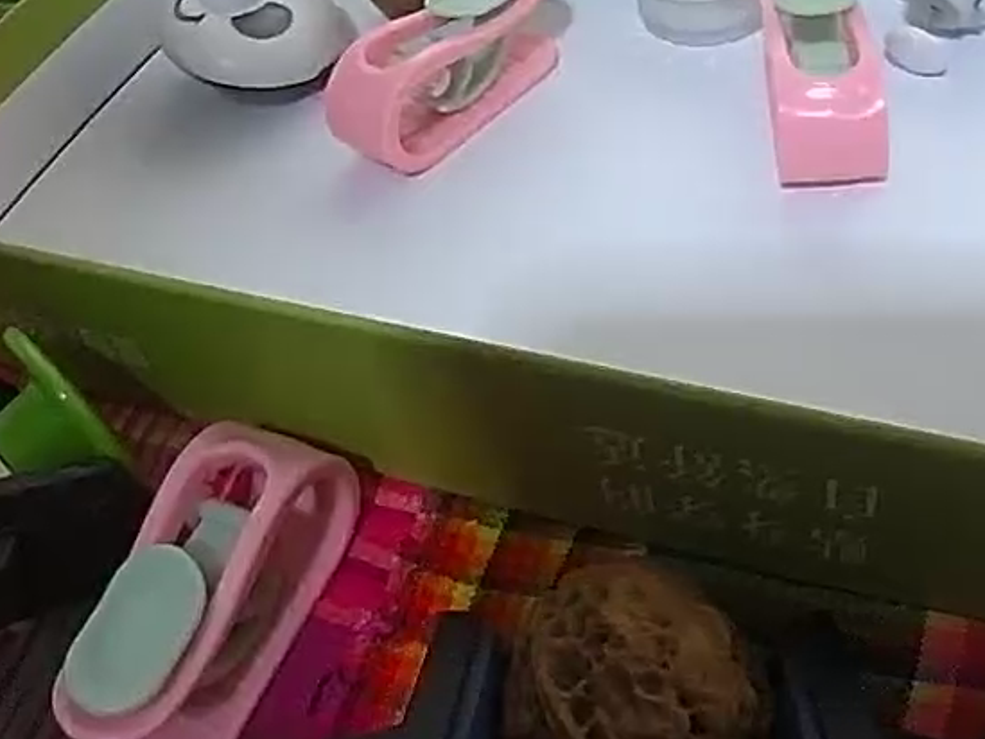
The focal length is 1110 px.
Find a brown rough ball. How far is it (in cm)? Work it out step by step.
Position in the image: (634, 723)
Endpoints: (507, 700), (767, 706)
Apparent size = sqrt((767 - 507)^2 + (706 - 700)^2) = 260 px
True size: about 2.6 cm
Depth = focal length * true size / apparent size = 1110 * 2.6 / 260 = 11.1 cm
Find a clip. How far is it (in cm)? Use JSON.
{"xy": [255, 513], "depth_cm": 12.7}
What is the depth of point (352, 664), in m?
0.14
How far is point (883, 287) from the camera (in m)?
0.16
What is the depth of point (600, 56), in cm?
21.1
